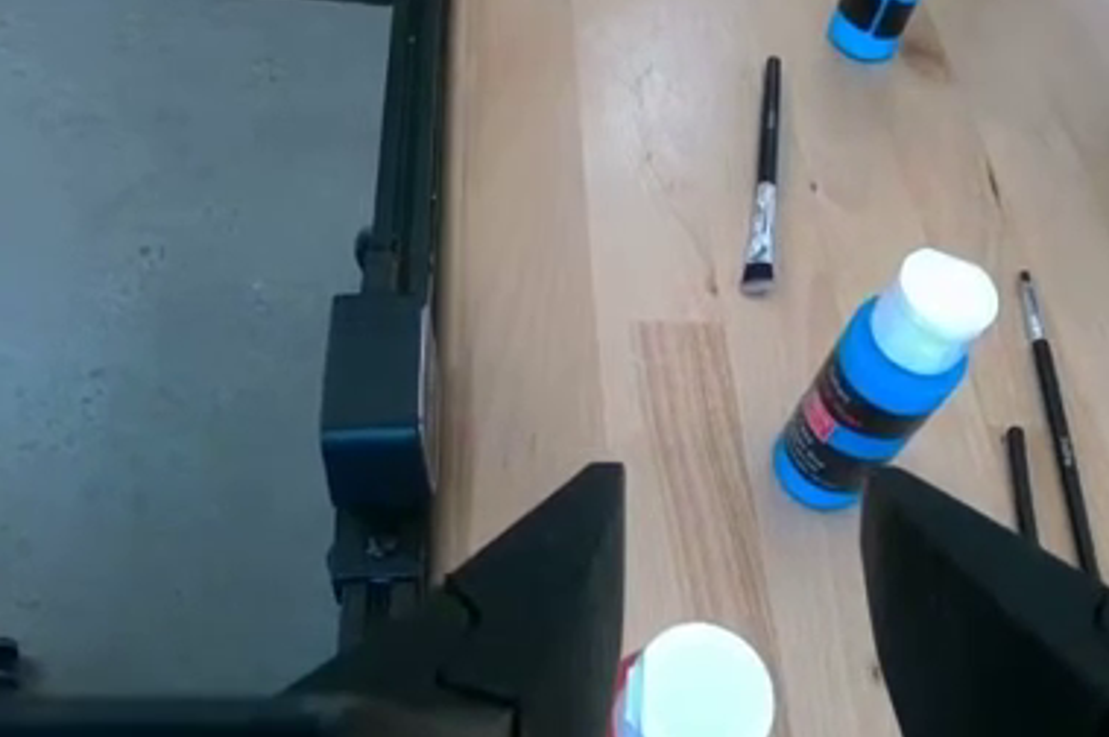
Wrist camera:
Is the breadth of the blue bottle located at (888, 378) smaller than 65 mm?
Answer: Yes.
How far is the white cap located at (700, 685) from where the picture was taken? Reply in plain English.
Answer: I'd say 170 mm.
Give me the range from the camera to the blue bottle located at (888, 378). Reply in plain English.
Answer: Maybe 255 mm.
